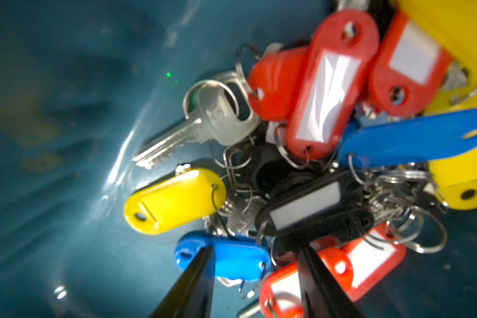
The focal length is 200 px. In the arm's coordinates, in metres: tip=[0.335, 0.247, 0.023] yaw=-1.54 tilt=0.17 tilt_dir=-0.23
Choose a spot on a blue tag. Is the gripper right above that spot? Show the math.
Blue tag: pixel (232, 259)
Going straight down, the gripper lands at: (263, 254)
Offset right in the picture ≈ -0.015 m
Offset up in the picture ≈ -0.003 m
Picture right, in the arm's axes = (cos(yaw), sin(yaw)) = (cos(-1.54), sin(-1.54)) = (0.031, -1.000)
Picture up, in the arm's axes = (-sin(yaw), cos(yaw)) = (1.000, 0.031)
Move = offset right × picture right + offset up × picture up = -0.015 × (0.031, -1.000) + (-0.003) × (1.000, 0.031) = (-0.003, 0.015) m
Target = tip + move = (0.335, 0.247) + (-0.003, 0.015) = (0.332, 0.262) m
Distance to move = √((-0.003)² + 0.015²) = 0.015 m
Lined up (within 0.02 m)? 0.015 < 0.02, so yes
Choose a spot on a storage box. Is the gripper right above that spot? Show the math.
Storage box: pixel (66, 119)
Going straight down, the gripper lands at: (263, 254)
Offset right in the picture ≈ -0.059 m
Offset up in the picture ≈ 0.065 m
Picture right, in the arm's axes = (cos(yaw), sin(yaw)) = (cos(-1.54), sin(-1.54)) = (0.031, -1.000)
Picture up, in the arm's axes = (-sin(yaw), cos(yaw)) = (1.000, 0.031)
Move = offset right × picture right + offset up × picture up = -0.059 × (0.031, -1.000) + 0.065 × (1.000, 0.031) = (0.063, 0.061) m
Target = tip + move = (0.335, 0.247) + (0.063, 0.061) = (0.398, 0.308) m
Distance to move = √(0.063² + 0.061²) = 0.088 m
Lined up (within 0.02 m)? 0.088 ≥ 0.02, so no
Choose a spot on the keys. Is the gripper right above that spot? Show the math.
Keys: pixel (323, 103)
Going straight down, the gripper lands at: (263, 254)
Offset right in the picture ≈ 0.019 m
Offset up in the picture ≈ 0.068 m
Picture right, in the arm's axes = (cos(yaw), sin(yaw)) = (cos(-1.54), sin(-1.54)) = (0.031, -1.000)
Picture up, in the arm's axes = (-sin(yaw), cos(yaw)) = (1.000, 0.031)
Move = offset right × picture right + offset up × picture up = 0.019 × (0.031, -1.000) + 0.068 × (1.000, 0.031) = (0.069, -0.017) m
Target = tip + move = (0.335, 0.247) + (0.069, -0.017) = (0.404, 0.230) m
Distance to move = √(0.069² + (-0.017)²) = 0.071 m
Lined up (within 0.02 m)? 0.071 ≥ 0.02, so no
